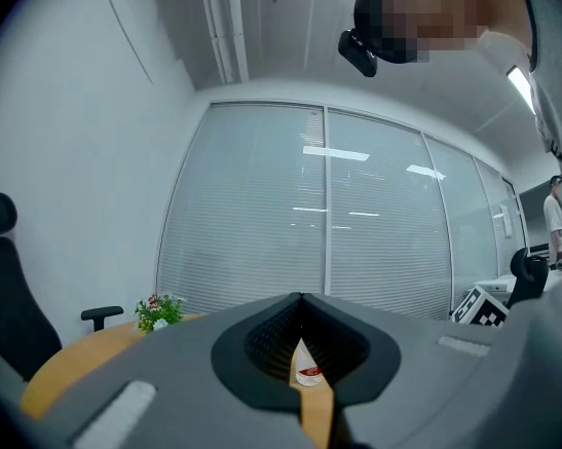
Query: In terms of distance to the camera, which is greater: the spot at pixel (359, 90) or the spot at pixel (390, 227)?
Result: The spot at pixel (359, 90).
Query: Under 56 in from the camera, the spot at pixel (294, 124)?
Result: Yes.
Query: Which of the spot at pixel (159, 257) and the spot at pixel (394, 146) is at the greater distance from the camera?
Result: The spot at pixel (394, 146).
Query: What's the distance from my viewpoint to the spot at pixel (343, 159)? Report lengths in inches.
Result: ~39.2 in.
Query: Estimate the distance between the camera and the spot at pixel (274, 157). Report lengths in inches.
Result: ~39.9 in.
